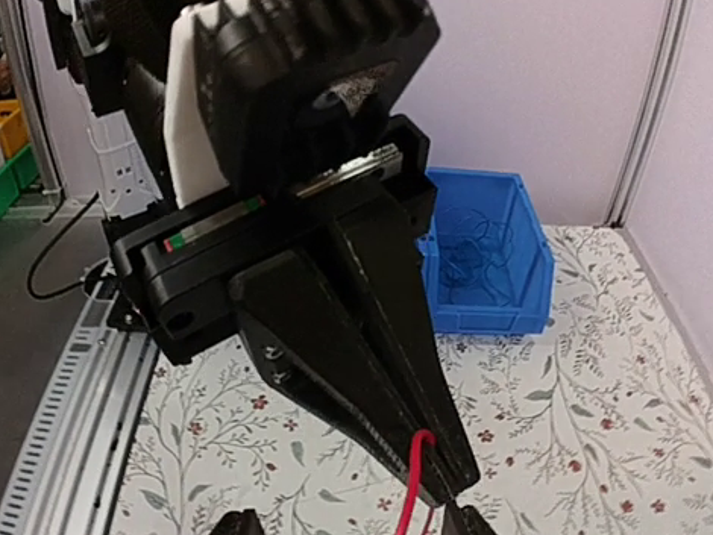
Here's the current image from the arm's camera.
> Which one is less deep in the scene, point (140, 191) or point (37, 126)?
point (140, 191)
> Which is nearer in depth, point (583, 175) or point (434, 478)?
point (434, 478)
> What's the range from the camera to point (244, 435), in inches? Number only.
20.4
